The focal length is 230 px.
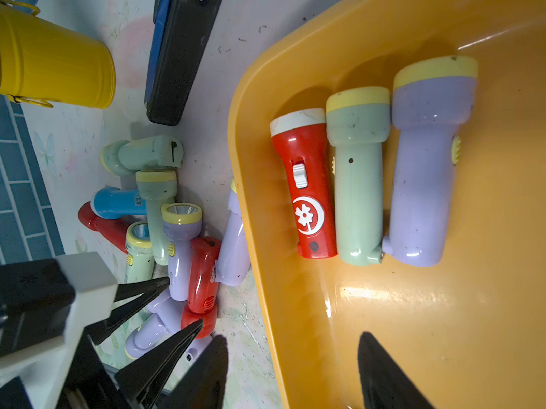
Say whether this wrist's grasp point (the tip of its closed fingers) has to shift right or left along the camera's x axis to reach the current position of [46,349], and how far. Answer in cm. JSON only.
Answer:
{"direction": "left", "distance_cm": 11.8}

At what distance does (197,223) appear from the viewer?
0.294 meters

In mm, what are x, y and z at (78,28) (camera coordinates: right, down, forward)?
(-321, -272, 407)

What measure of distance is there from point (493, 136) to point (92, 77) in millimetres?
467

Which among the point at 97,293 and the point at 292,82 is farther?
the point at 292,82

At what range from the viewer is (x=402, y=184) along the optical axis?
15.2 cm

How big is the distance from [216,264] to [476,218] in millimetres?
251

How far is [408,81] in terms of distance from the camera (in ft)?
0.453

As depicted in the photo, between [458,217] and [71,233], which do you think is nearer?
[458,217]

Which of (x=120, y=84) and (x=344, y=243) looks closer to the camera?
(x=344, y=243)

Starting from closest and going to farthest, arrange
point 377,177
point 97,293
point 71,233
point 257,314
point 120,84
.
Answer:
point 97,293 → point 377,177 → point 257,314 → point 120,84 → point 71,233

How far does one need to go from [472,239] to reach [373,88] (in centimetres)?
12.7

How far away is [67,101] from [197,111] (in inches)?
8.11

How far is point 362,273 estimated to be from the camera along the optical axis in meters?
0.211

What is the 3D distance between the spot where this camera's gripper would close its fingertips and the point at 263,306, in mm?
98

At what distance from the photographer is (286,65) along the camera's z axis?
0.162 m

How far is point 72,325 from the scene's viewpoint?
12.3 cm

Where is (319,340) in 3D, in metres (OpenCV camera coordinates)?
(0.048, 0.129, 0.228)

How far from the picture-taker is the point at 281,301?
19.7 centimetres

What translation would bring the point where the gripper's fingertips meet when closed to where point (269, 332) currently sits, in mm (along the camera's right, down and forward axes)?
(-8, 46, 94)

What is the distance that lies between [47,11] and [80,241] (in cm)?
42.2

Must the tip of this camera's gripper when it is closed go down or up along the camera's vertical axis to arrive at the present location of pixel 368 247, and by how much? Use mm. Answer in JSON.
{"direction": "up", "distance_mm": 22}

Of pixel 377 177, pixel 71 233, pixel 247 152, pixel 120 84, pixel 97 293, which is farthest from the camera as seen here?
pixel 71 233

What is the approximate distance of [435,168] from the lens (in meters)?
0.138

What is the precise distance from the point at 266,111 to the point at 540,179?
0.636ft

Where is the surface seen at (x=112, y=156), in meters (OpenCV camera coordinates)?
(-0.219, -0.061, 0.328)

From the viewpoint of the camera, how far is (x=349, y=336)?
0.743ft
